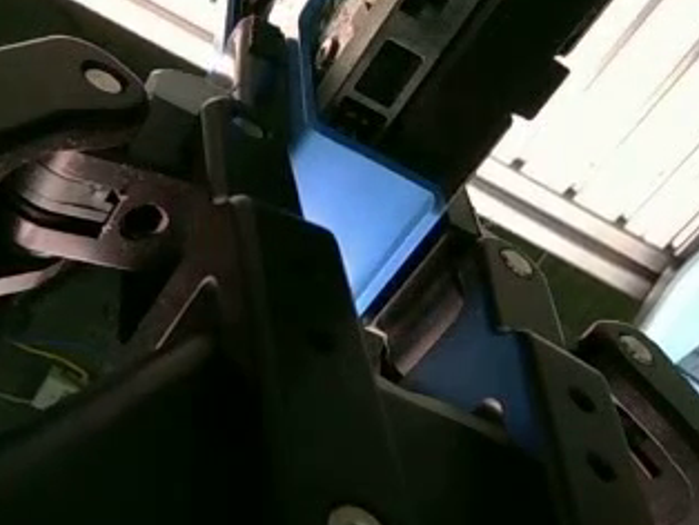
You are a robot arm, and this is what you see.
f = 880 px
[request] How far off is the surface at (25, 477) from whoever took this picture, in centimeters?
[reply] Depth: 6.5 centimeters.
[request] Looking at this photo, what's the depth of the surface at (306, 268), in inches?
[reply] Close to 3.6 inches.
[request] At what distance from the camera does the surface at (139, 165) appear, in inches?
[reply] Its depth is about 4.2 inches.
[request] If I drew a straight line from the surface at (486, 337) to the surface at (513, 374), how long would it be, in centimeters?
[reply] Straight line: 1.1 centimeters.
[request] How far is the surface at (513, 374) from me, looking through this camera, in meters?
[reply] 0.107 meters, roughly.
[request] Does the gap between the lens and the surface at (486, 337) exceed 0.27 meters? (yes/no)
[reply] no
